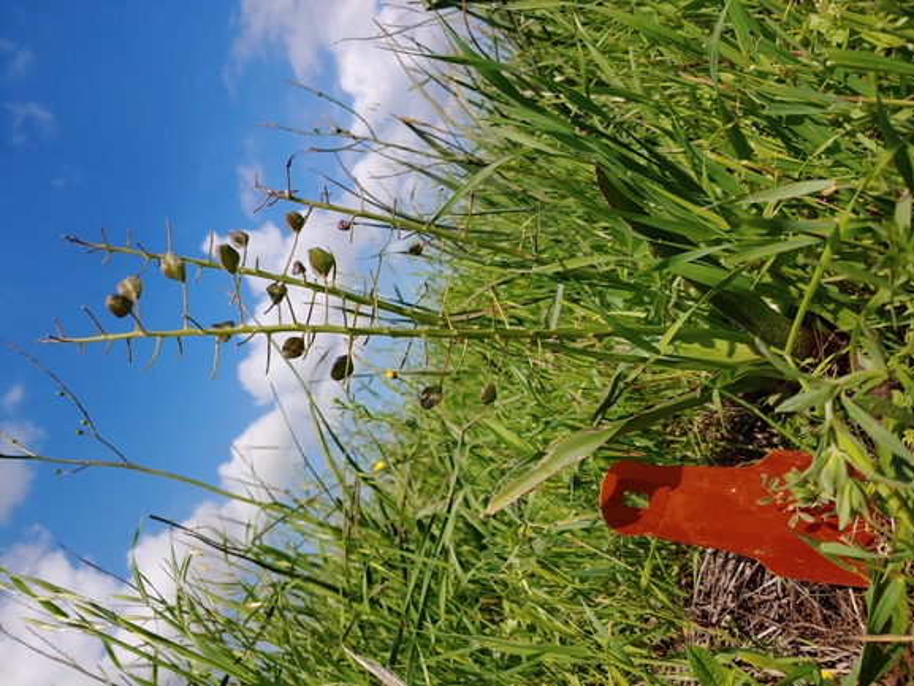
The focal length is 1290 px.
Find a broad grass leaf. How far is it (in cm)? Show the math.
Pixel: (586, 449)
Edges: (482, 514), (708, 390)
Size in the image = sqrt((708 - 482)^2 + (514 - 390)^2) = 258 px
Actual size ≈ 15.6 cm
Depth = focal length * actual size / size in the image = 1290 * 15.6 / 258 = 78.0 cm
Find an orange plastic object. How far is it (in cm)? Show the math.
Pixel: (727, 514)
Edges: (604, 482), (867, 542)
Size in the image = sqrt((867 - 604)^2 + (542 - 482)^2) = 270 px
Actual size ≈ 16.4 cm
Depth = focal length * actual size / size in the image = 1290 * 16.4 / 270 = 78.4 cm
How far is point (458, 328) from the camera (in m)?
0.723
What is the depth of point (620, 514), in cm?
82.3
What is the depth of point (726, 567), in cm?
90.8
